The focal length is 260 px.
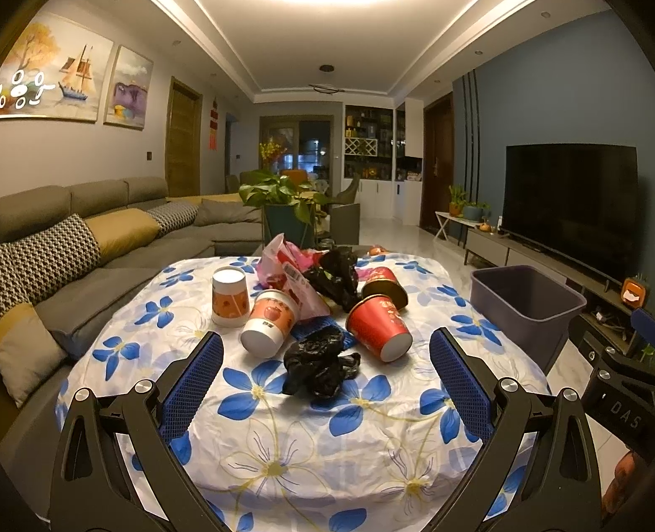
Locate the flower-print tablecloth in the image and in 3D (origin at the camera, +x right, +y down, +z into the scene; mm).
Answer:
(312, 448), at (-15, 187, 212)

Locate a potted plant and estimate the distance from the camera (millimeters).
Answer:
(283, 201), 751 millimeters

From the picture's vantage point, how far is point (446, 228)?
3.383 meters

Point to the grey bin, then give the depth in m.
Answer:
[524,297], 0.520 m

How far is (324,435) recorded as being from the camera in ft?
0.739

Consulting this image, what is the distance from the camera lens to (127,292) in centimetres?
76.6

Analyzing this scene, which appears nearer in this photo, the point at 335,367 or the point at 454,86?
the point at 335,367

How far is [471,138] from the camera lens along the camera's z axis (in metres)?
2.582

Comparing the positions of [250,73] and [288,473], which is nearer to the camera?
[288,473]

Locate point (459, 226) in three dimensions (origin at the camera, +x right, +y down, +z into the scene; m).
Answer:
(1.753, -0.519, 3.040)

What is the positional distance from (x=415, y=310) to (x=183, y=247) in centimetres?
144.3

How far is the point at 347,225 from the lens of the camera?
2.373 m

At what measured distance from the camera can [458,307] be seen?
43.1 cm

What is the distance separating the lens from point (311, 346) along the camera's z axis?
0.278 metres

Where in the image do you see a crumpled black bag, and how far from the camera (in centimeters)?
[319,364], 26.5 centimeters

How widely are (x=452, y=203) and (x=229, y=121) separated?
14.455ft

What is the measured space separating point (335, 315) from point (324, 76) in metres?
4.548

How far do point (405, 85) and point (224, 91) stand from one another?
10.380 ft

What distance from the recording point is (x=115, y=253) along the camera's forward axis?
3.739 ft

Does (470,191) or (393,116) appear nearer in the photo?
(470,191)

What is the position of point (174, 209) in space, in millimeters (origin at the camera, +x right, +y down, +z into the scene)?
(-1330, -493, 1900)

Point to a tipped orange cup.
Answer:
(271, 322)
